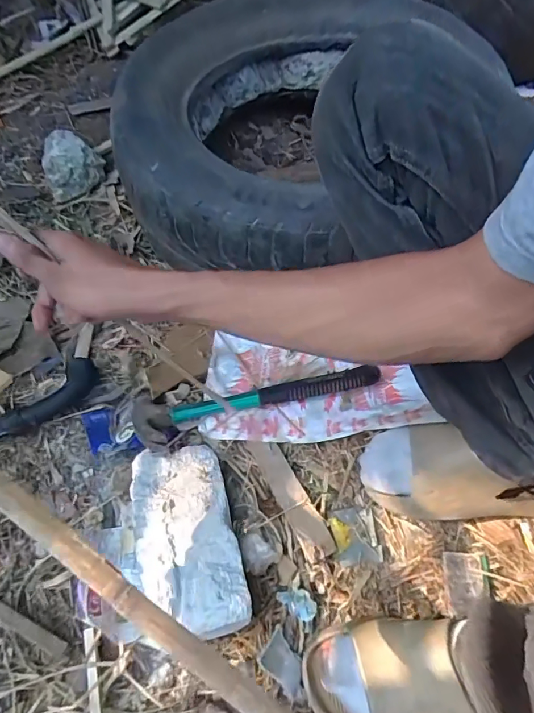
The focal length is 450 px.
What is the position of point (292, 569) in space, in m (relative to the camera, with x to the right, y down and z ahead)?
(0.028, 0.238, 0.506)

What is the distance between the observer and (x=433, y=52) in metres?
0.292

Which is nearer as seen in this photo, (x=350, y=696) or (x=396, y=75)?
(x=396, y=75)

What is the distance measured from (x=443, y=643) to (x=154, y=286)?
403 millimetres

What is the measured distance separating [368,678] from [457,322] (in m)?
0.338

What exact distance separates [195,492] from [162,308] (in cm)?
24.2

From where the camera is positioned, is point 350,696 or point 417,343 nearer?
point 417,343

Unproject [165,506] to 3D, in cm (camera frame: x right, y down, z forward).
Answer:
(-11.2, 16.4, 49.7)

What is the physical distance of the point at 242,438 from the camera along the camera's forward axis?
0.581 metres

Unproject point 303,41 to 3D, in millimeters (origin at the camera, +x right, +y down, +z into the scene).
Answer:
(67, -582, 835)

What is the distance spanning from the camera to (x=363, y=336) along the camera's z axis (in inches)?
13.00

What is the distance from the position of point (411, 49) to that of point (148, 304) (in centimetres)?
25.2

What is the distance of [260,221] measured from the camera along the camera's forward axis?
54.6cm

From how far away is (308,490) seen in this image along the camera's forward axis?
546 millimetres

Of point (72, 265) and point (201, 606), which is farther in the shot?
point (201, 606)

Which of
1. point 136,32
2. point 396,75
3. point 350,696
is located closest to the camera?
point 396,75

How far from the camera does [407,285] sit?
0.319m

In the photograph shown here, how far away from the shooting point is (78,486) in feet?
1.885

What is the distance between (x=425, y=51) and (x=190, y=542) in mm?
468

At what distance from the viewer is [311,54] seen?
2.635 feet

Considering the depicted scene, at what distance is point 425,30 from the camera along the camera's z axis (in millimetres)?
296

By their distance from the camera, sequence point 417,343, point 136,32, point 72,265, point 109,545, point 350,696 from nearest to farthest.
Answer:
point 417,343, point 72,265, point 350,696, point 109,545, point 136,32

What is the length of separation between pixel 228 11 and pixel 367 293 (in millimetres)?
744
